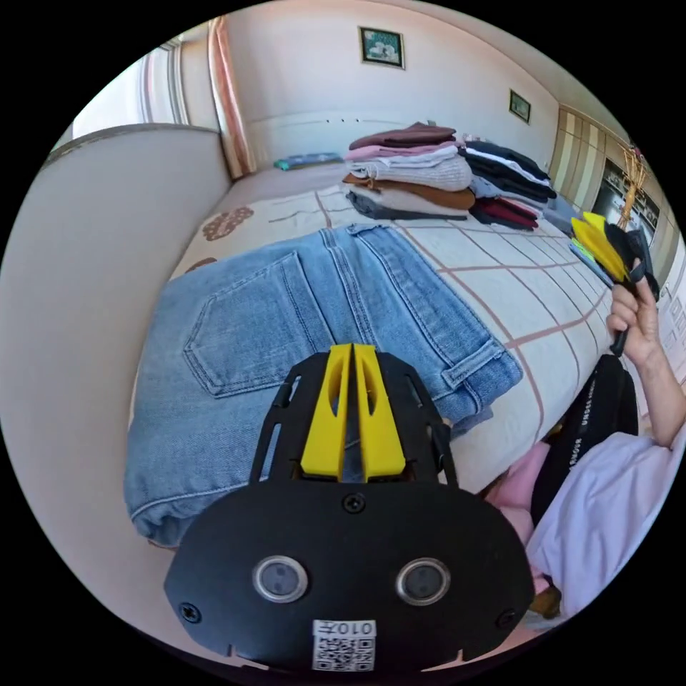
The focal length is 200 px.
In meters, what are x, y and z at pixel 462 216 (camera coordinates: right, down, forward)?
(0.490, -0.555, 0.638)

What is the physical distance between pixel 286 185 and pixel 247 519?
145.2 cm

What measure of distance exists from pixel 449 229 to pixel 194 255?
0.959 meters

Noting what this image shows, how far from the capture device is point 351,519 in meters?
0.043

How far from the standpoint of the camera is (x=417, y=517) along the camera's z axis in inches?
1.65

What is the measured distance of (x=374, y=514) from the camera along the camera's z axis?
1.72 inches

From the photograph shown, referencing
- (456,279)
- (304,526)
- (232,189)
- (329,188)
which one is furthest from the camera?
(232,189)

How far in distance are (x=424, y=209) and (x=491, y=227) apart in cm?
38.2

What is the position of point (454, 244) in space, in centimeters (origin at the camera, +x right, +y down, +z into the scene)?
(35.6, -34.2, 54.1)

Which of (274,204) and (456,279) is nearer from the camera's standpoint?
(456,279)

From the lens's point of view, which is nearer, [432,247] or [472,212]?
[432,247]

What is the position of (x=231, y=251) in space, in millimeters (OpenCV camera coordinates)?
(-379, -326, 556)

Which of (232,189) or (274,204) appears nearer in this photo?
(274,204)

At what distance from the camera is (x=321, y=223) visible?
61.4cm

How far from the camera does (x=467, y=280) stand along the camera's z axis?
1.445 feet

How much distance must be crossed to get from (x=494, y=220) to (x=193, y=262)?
128.2 cm

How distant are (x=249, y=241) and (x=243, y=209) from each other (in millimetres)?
450

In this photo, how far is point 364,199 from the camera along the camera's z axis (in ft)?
2.025

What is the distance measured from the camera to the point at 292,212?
27.10 inches

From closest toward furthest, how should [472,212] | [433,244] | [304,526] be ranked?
[304,526] < [433,244] < [472,212]

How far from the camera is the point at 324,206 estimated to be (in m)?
0.707

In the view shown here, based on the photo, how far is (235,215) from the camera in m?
0.750

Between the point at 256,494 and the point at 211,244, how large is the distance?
870 mm
